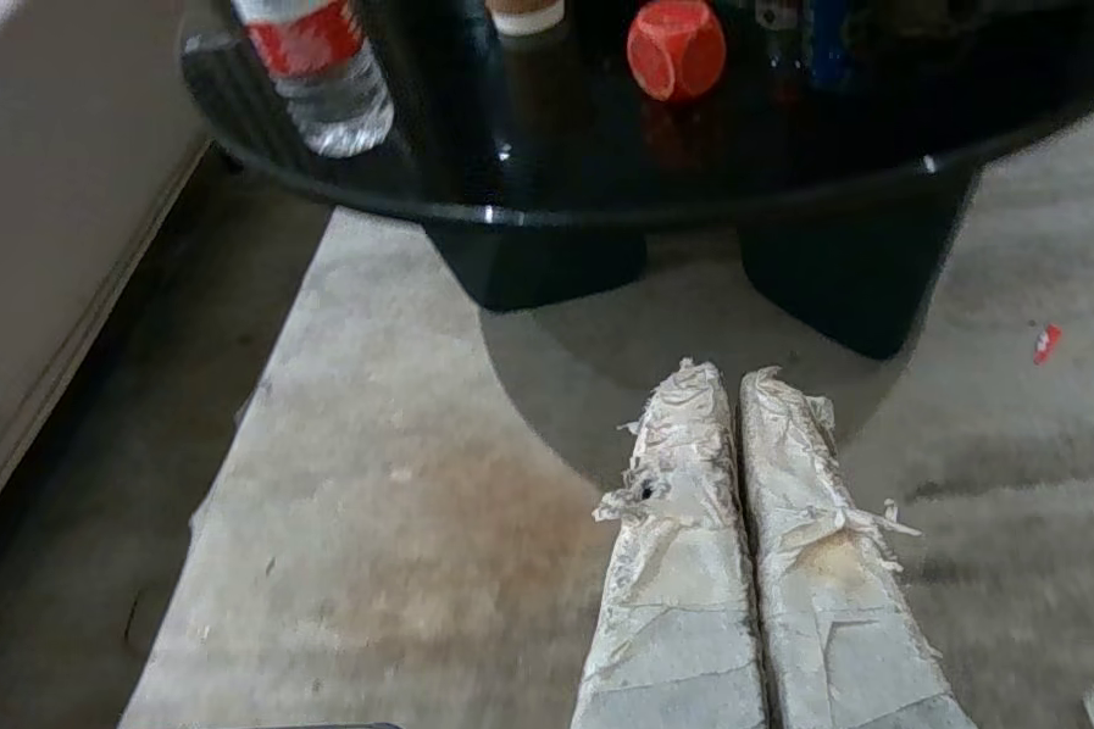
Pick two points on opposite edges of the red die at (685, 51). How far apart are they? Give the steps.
True span ≈ 6.6 cm
Opposite edges: (627, 51), (725, 51)
Span in pixels = 725 - 627 = 98 px
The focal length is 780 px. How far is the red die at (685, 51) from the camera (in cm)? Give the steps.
Depth = focal length · true span / span in pixels = 780 · 6.6 / 98 = 52.5 cm
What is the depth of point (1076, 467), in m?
0.829
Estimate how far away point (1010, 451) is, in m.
0.851
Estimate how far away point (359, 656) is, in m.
0.799
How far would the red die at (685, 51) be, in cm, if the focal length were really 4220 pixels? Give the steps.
Depth = focal length · true span / span in pixels = 4220 · 6.6 / 98 = 284.2 cm
